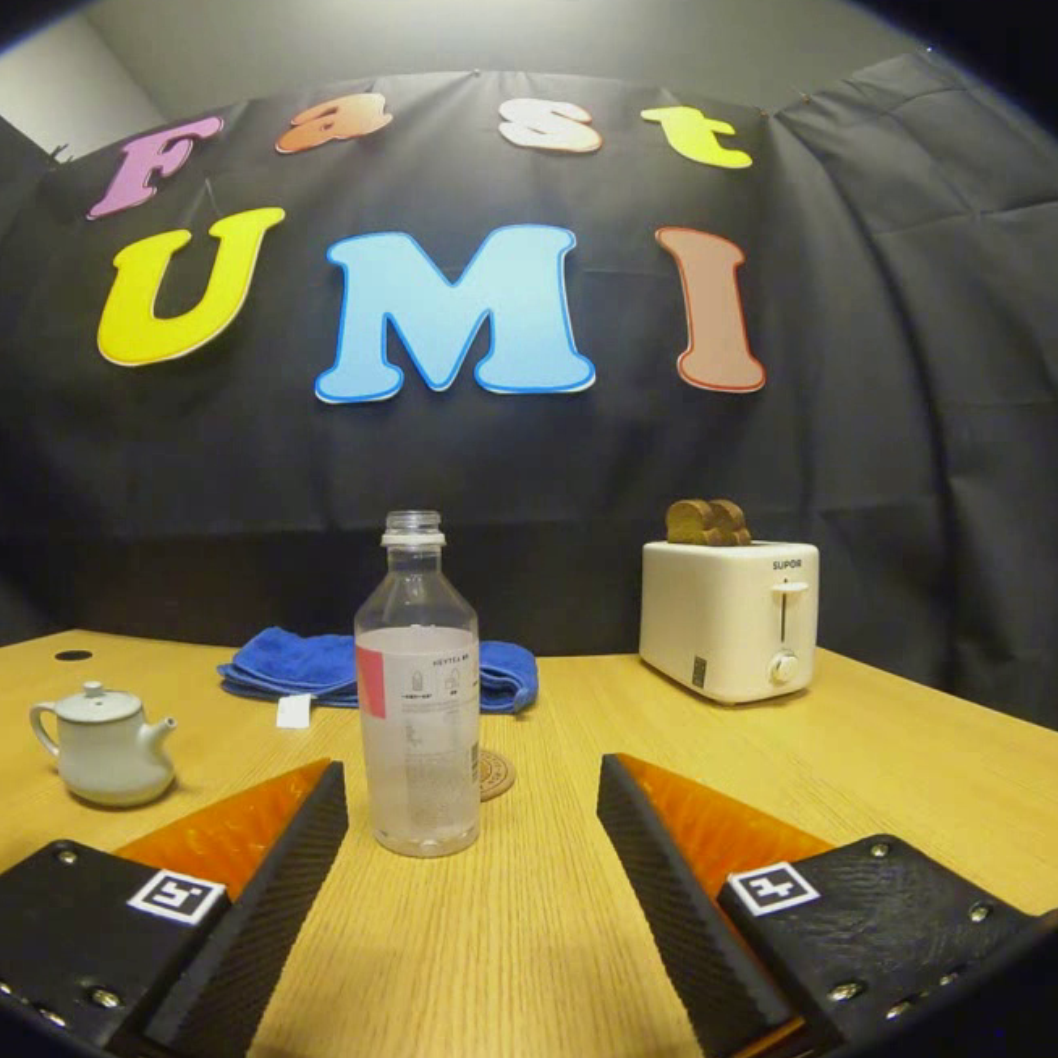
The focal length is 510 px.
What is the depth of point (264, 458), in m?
0.60
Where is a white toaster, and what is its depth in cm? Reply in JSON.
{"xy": [732, 594], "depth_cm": 39.2}
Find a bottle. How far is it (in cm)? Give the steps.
Location: (416, 623)
Edges: (357, 685), (477, 682)
Apparent size = √((477 - 357)² + (685 - 682)²) = 120 px
Physical size ≈ 5.2 cm
Distance from the camera = focal length × physical size / apparent size = 510 × 5.2 / 120 = 22.1 cm
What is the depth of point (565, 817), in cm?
25.1
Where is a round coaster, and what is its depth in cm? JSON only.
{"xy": [495, 772], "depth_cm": 30.9}
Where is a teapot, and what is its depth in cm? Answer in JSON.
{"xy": [114, 764], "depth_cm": 21.7}
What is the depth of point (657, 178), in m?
0.59
